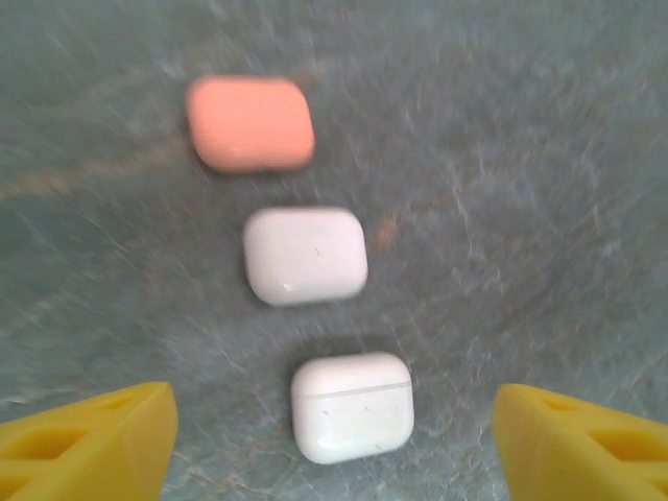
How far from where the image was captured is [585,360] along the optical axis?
0.277 meters

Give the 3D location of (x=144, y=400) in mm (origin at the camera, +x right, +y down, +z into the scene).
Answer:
(-36, 29, 81)

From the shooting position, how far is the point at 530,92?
1.044 feet

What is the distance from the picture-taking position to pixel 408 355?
221 millimetres

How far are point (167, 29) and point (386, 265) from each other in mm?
167

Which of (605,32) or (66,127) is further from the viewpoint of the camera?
(605,32)

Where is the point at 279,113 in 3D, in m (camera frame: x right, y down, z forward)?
(-0.024, -0.067, 0.199)

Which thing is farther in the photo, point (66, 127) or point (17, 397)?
point (66, 127)

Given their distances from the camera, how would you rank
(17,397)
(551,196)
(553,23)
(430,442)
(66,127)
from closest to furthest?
1. (17,397)
2. (66,127)
3. (430,442)
4. (551,196)
5. (553,23)

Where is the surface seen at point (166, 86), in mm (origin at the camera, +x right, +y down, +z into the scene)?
(-79, -81, 199)

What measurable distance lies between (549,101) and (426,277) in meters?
0.201

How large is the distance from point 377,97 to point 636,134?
27.6 cm

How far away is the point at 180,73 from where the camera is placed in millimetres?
203

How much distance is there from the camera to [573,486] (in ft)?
0.214

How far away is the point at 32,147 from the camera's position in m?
0.170

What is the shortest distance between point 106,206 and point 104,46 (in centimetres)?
7.9

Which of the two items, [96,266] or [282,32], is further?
[282,32]

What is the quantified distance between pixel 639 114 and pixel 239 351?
42.0cm

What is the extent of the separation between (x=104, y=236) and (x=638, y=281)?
1.221 feet

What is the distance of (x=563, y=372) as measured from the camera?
26.6 centimetres

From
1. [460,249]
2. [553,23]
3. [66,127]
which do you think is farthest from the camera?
[553,23]

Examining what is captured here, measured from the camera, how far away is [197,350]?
179 mm

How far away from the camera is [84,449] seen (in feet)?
0.209
